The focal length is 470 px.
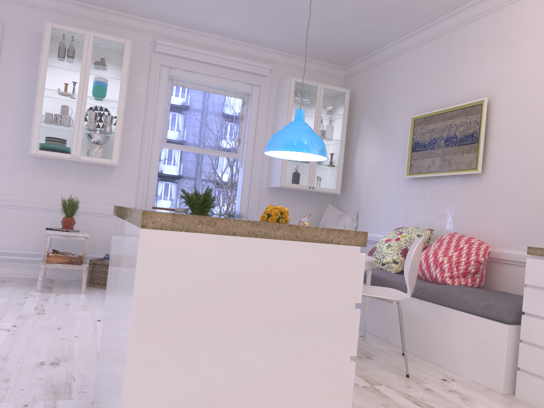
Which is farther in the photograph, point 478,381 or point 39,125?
point 39,125

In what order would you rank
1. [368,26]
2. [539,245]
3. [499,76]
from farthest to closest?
[368,26], [499,76], [539,245]

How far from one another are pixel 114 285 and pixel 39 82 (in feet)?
11.8

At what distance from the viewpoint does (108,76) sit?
4.78m

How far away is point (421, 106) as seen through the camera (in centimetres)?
474

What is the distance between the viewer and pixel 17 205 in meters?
4.82

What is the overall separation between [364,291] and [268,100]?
11.0 ft

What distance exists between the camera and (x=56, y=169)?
16.3 feet

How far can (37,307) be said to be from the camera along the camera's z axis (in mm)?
3607

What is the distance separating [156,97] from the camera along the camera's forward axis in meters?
5.35

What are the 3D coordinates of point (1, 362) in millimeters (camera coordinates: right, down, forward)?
(-1355, 795, 2363)

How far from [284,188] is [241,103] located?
120 centimetres

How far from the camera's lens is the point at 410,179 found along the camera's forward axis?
4776 mm

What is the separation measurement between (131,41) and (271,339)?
4376 mm

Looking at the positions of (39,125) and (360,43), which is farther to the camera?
(360,43)

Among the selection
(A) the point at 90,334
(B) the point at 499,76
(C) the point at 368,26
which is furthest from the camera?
(C) the point at 368,26

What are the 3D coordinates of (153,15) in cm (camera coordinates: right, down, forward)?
(-129, -206, 513)

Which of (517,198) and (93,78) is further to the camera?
(93,78)

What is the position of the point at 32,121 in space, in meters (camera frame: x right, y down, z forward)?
(-2.48, -0.86, 4.88)

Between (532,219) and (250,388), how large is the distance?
2.95 meters

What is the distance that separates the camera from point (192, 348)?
1.20m

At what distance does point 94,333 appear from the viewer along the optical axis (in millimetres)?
3041

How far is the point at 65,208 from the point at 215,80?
2.28 m
